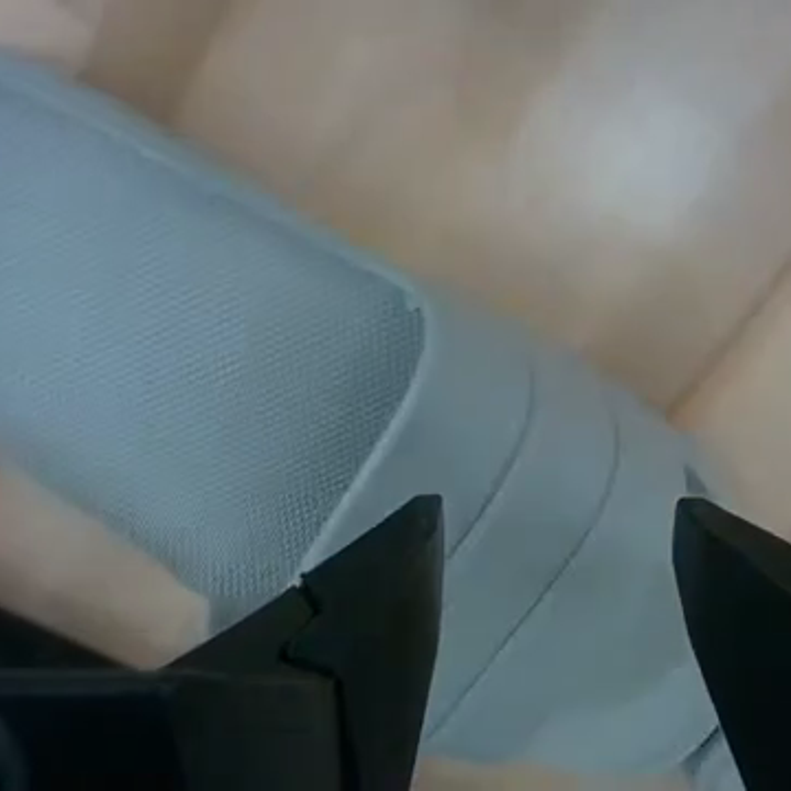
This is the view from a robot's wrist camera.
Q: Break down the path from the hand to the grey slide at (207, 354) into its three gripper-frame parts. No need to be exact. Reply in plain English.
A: Move the gripper 0.07 m to the left, 0.01 m up and 0.06 m forward.
